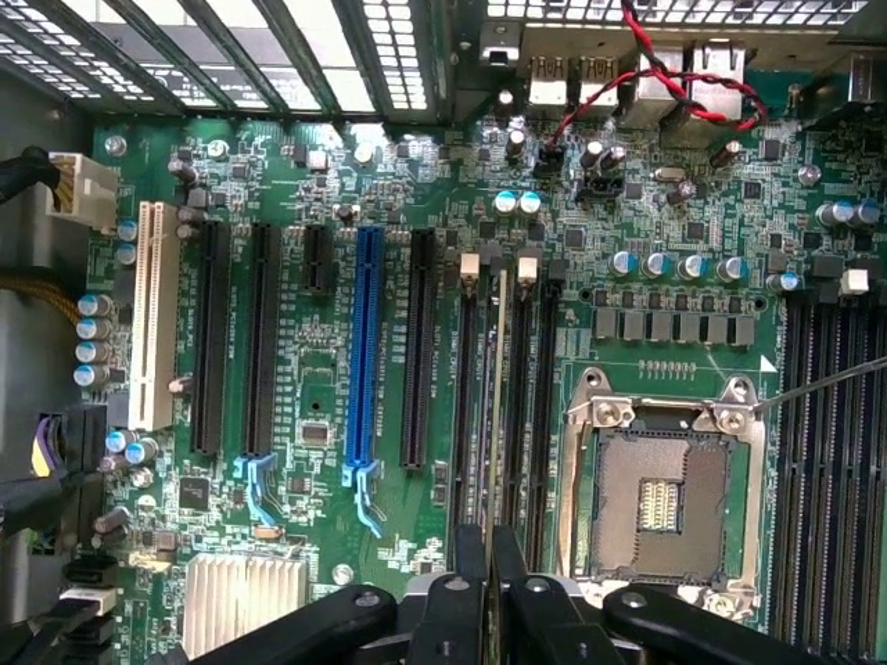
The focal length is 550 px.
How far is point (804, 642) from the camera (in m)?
0.205
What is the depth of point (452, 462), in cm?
21.1
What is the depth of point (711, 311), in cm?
20.8
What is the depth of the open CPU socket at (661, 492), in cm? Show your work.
Actual size ~ 7.6 cm
Endpoints: (561, 487), (760, 498)
Size in pixels = sqrt((760 - 561)**2 + (498 - 487)**2) = 199 px
Depth = focal length * actual size / size in pixels = 550 * 7.6 / 199 = 21.0 cm
